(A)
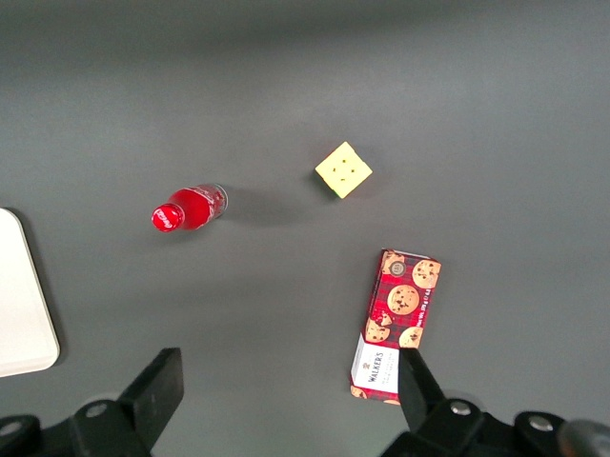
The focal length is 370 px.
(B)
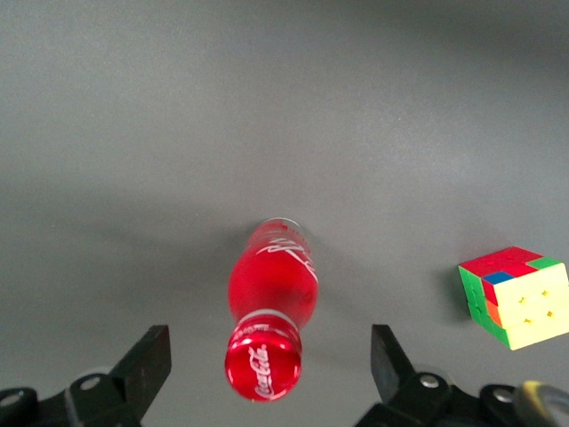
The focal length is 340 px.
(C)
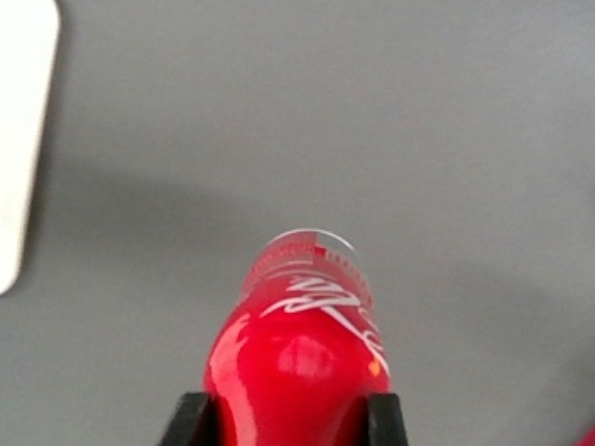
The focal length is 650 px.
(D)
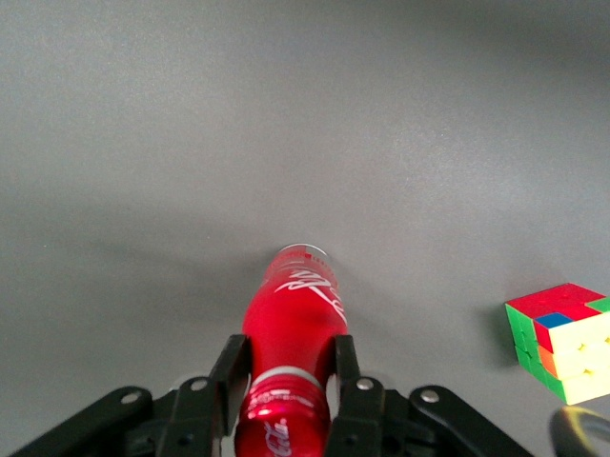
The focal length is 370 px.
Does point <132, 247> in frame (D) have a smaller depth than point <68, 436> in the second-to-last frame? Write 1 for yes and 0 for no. 1
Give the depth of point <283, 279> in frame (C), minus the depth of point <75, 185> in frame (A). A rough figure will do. -341 mm
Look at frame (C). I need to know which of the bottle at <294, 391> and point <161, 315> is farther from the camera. point <161, 315>
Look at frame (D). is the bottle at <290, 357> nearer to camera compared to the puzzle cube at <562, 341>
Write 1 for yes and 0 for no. 1
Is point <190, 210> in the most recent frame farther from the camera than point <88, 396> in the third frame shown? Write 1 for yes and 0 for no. 0
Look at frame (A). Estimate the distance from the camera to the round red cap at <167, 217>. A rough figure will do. about 375 mm
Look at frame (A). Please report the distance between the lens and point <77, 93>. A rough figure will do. about 522 mm
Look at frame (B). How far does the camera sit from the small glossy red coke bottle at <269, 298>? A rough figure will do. about 154 mm
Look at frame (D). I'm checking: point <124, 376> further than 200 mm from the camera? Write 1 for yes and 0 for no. 1
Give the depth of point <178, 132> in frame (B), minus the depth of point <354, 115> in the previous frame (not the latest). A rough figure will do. -205 mm
